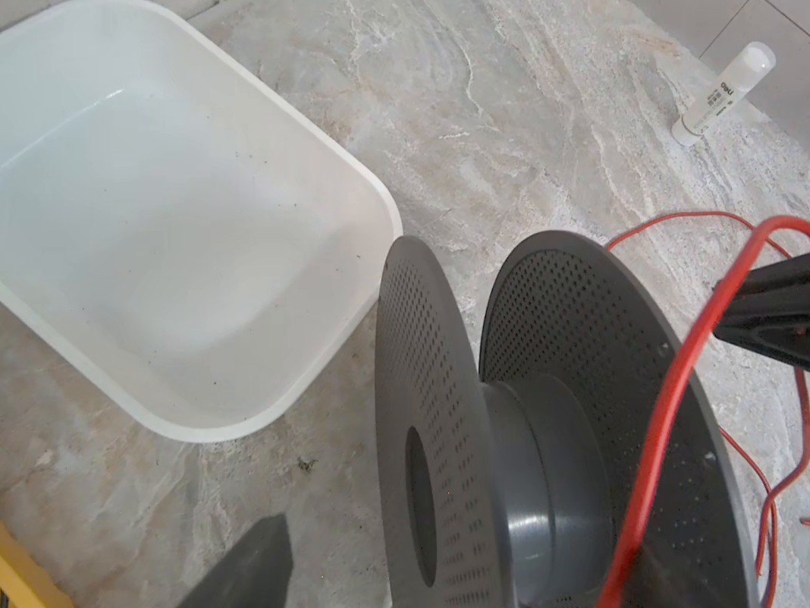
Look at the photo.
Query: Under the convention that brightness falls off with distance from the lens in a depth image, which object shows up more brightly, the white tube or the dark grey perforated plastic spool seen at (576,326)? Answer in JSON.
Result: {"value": "the dark grey perforated plastic spool"}
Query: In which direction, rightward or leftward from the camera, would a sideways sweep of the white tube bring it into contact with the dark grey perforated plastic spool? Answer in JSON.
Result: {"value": "leftward"}
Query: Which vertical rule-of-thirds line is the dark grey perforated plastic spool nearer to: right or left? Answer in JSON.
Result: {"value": "right"}
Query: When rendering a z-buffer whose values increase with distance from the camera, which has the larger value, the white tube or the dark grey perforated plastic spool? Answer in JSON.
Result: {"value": "the white tube"}
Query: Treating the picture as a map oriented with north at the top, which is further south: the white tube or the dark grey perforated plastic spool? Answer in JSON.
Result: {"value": "the dark grey perforated plastic spool"}
